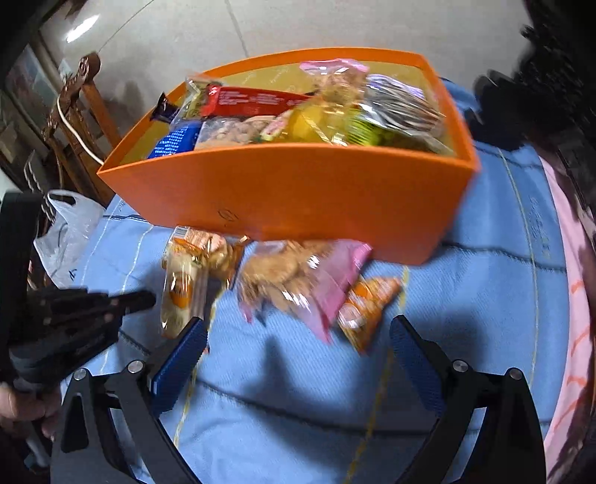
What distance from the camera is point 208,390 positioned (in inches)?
6.40

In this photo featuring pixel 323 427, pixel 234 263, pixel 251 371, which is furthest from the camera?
pixel 234 263

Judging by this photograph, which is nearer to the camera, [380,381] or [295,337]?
[380,381]

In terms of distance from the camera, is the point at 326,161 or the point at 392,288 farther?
the point at 392,288

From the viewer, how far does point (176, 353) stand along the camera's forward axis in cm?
7.5

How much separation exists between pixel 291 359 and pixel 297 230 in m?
0.100

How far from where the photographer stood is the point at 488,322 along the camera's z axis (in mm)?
141

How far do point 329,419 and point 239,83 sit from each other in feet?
1.308

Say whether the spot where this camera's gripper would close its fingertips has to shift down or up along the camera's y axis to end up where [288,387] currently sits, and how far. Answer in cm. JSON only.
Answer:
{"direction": "down", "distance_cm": 6.7}

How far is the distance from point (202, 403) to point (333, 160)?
21.1 centimetres

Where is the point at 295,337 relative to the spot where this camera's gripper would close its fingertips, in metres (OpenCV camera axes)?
(-0.004, 0.031, 0.045)

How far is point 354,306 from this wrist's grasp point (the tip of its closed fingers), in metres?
0.042

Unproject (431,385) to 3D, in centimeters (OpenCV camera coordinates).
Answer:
(4.9, 4.9, 6.4)

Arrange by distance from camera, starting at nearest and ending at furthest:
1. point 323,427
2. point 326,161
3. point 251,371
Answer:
point 326,161 < point 323,427 < point 251,371

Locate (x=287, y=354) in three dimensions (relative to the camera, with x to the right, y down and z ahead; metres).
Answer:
(-0.009, 0.080, 0.168)

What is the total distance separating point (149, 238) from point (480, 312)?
37.9 centimetres

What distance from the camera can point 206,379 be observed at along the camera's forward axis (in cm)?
16.8

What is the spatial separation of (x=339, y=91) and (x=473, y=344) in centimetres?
23.7

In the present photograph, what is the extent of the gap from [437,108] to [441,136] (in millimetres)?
49

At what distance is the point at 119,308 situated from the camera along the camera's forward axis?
0.442 feet

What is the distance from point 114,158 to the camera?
180 mm

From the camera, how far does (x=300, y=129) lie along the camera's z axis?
5.59 inches

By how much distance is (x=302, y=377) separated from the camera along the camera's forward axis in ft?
0.518

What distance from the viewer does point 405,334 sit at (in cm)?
9.1

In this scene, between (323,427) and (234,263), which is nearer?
(323,427)

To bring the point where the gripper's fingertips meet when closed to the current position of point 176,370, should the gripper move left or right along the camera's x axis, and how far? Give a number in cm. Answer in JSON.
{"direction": "left", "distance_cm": 5.0}

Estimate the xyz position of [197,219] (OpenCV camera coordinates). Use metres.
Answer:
(-0.095, -0.031, 0.197)
